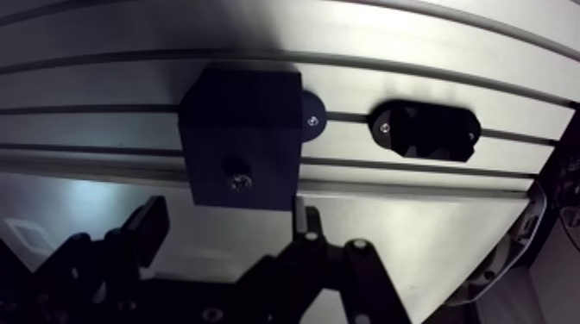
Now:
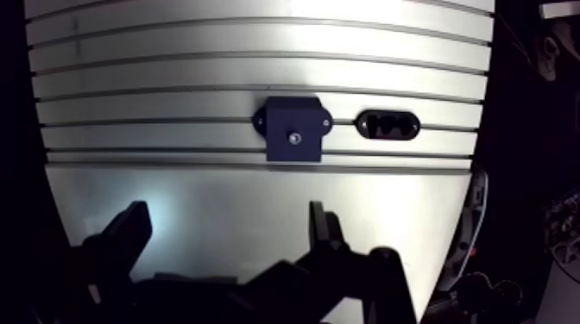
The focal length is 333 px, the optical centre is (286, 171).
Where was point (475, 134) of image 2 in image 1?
[551, 148]
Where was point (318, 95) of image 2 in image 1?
[300, 68]
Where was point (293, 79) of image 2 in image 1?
[254, 37]
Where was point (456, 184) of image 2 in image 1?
[503, 212]
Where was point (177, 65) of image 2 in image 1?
[48, 25]
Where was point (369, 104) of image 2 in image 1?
[398, 91]
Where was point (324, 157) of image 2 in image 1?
[305, 169]
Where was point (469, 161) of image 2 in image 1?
[531, 181]
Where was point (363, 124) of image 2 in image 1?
[383, 125]
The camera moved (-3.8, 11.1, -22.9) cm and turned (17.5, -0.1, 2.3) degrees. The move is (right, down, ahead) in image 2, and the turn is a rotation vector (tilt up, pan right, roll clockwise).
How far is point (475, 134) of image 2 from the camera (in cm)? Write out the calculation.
Same point in image 1: (551, 148)
Lens distortion: too large to triangulate
Depth ≈ 50.1 cm
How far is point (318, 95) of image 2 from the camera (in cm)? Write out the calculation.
Same point in image 1: (300, 68)
Lens distortion: small
Without the rotation = (300, 68) rotated by (-17.5, 0.1, -2.3) degrees = (298, 172)
Disparity in y = 172 − 95 = 77 px
Pixels from centre = 172 − 171 = 1 px
Depth = (focal length × move down − pixels from centre × move ahead) ÷ disparity = (333 × 11.1 − 1 × (-22.9)) ÷ 77 = (3696.3 − (-22.9)) ÷ 77 = 3719.2 ÷ 77 = 48.3 cm
